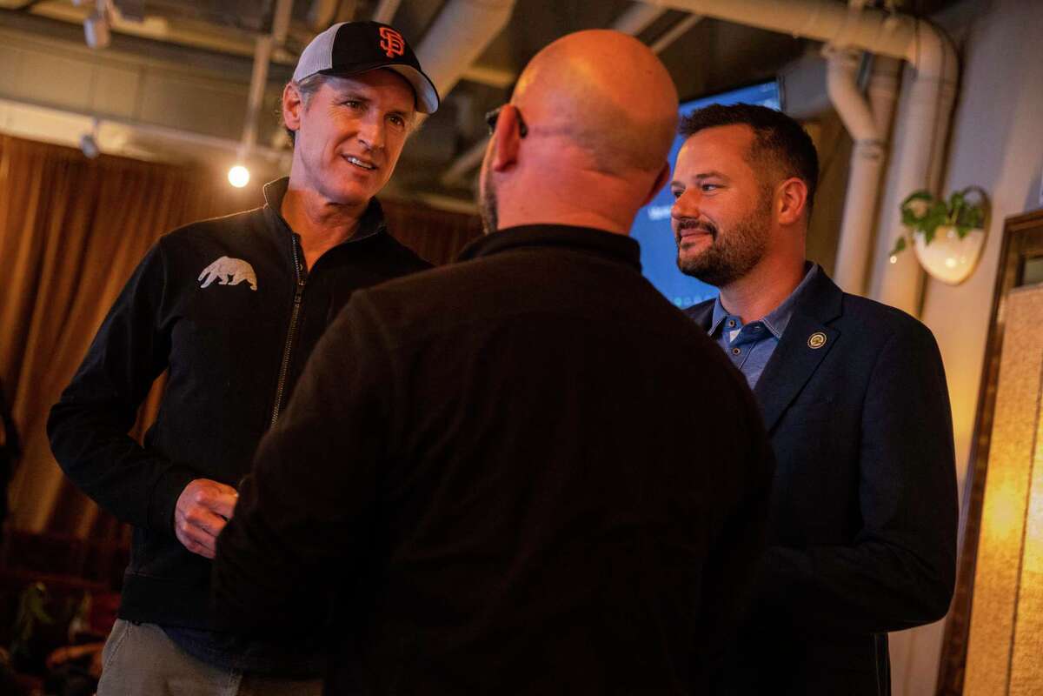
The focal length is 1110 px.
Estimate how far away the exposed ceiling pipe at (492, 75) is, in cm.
753.5
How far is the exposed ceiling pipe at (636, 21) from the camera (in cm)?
562.5
